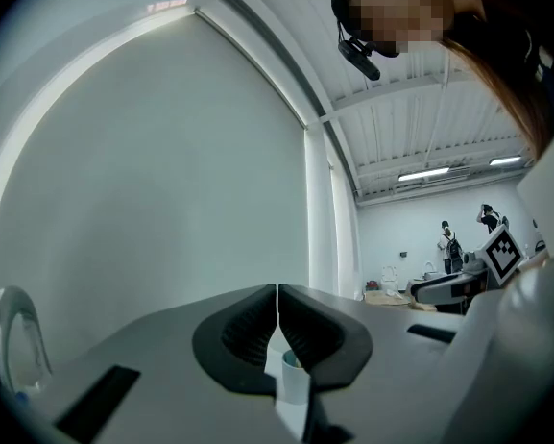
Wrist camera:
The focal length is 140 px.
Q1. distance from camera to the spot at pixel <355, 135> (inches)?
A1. 78.0 inches

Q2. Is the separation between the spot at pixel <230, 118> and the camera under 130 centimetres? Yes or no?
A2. yes

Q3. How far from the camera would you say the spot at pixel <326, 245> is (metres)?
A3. 1.190 metres

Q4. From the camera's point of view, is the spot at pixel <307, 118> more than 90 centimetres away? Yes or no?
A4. yes

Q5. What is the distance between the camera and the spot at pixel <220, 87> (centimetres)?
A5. 56.4 centimetres

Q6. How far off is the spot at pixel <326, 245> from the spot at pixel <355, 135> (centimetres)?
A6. 199.5 centimetres

